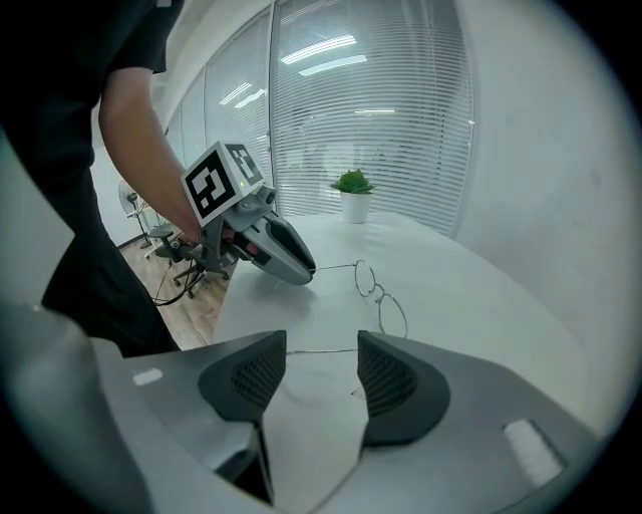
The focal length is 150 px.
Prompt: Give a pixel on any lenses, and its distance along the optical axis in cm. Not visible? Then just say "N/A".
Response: (379, 292), 22.7 centimetres

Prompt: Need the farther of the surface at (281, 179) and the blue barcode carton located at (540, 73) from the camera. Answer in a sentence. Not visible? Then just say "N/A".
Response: N/A

